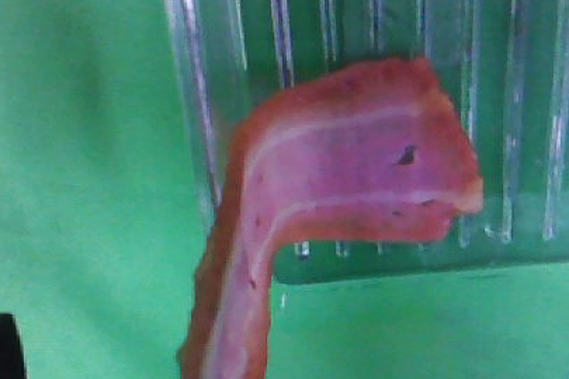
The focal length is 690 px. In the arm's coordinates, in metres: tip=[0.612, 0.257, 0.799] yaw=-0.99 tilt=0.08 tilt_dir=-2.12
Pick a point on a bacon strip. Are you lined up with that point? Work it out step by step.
Bacon strip: at (360, 153)
Going straight down, the gripper lands at: (288, 209)
Offset right in the image ≈ 0.018 m
Offset up in the image ≈ 0.012 m
Image right, in the arm's axes = (cos(yaw), sin(yaw)) = (cos(-0.99), sin(-0.99)) = (0.549, -0.836)
Image up, in the arm's axes = (-sin(yaw), cos(yaw)) = (0.836, 0.549)
Move = offset right × image right + offset up × image up = 0.018 × (0.549, -0.836) + 0.012 × (0.836, 0.549) = (0.020, -0.008) m
Goal = tip + move = (0.612, 0.257) + (0.020, -0.008) = (0.632, 0.249) m
Length of the move = √(0.020² + (-0.008)²) = 0.022 m
Lined up (within 0.02 m)? 0.022 ≥ 0.02, so no
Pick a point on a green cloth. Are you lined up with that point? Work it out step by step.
Green cloth: at (23, 171)
Going straight down, the gripper lands at: (288, 209)
Offset right in the image ≈ -0.065 m
Offset up in the image ≈ 0.006 m
Image right, in the arm's axes = (cos(yaw), sin(yaw)) = (cos(-0.99), sin(-0.99)) = (0.549, -0.836)
Image up, in the arm's axes = (-sin(yaw), cos(yaw)) = (0.836, 0.549)
Move = offset right × image right + offset up × image up = -0.065 × (0.549, -0.836) + 0.006 × (0.836, 0.549) = (-0.031, 0.058) m
Goal = tip + move = (0.612, 0.257) + (-0.031, 0.058) = (0.581, 0.315) m
Length of the move = √((-0.031)² + 0.058²) = 0.066 m
Lined up (within 0.02 m)? 0.066 ≥ 0.02, so no
